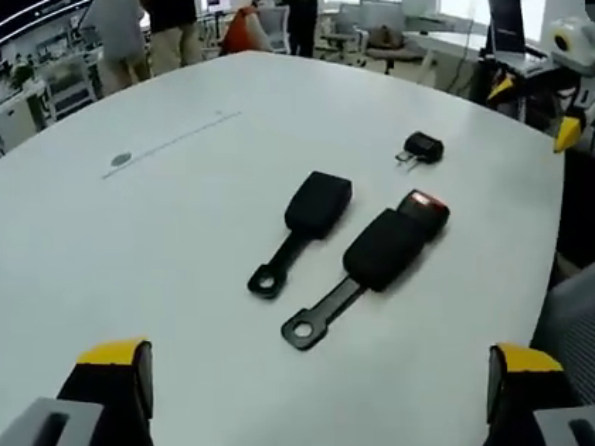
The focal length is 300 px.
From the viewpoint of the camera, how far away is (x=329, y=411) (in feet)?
0.593

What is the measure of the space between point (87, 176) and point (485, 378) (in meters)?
0.591

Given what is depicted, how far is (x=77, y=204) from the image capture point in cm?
35.9

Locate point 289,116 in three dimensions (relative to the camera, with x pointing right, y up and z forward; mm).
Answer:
(-16, 194, 527)

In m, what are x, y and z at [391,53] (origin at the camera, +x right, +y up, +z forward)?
(0.909, 1.659, 2.500)

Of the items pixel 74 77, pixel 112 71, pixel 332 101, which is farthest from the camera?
pixel 74 77

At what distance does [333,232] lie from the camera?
0.309m

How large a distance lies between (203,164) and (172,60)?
1530mm

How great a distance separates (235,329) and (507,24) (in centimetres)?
106.9

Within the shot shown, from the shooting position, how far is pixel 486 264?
0.870 ft

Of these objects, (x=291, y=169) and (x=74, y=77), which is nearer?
(x=291, y=169)

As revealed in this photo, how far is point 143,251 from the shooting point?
11.67 inches

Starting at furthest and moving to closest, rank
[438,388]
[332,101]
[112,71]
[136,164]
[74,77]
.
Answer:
[74,77] > [112,71] > [332,101] > [136,164] > [438,388]

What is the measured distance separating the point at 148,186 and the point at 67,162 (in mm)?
271

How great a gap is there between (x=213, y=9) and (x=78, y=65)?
1.773 meters

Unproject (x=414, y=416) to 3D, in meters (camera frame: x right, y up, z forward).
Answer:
(0.080, -0.140, 0.170)

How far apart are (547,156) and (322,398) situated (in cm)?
59.4

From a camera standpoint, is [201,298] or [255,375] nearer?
[255,375]

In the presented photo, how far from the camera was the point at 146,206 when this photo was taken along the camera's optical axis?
0.351 metres

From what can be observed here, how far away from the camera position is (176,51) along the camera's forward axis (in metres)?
1.493

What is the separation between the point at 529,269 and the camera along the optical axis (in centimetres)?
25.2

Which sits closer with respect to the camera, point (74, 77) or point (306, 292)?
point (306, 292)

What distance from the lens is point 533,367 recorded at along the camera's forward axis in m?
0.068
